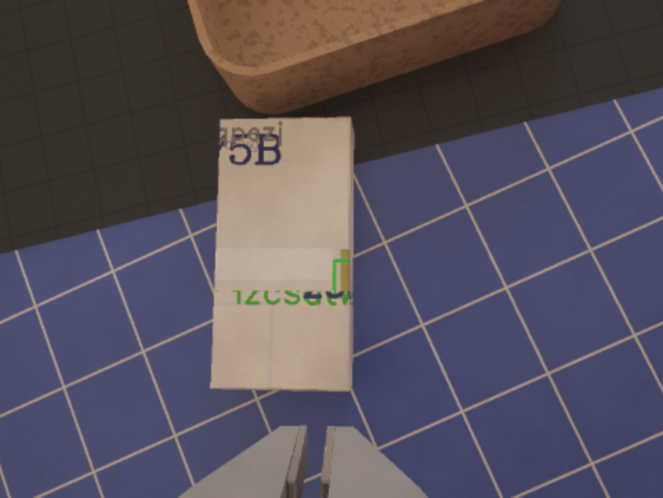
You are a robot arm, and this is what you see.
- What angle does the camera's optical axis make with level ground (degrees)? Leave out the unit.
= 81
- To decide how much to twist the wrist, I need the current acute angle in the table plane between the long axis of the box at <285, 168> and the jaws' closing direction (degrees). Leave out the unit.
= 90
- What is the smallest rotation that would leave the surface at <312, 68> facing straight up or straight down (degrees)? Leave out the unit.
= 90
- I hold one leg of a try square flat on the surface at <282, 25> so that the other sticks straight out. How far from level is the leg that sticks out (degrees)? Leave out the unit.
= 90
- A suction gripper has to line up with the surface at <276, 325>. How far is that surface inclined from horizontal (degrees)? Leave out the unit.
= 0
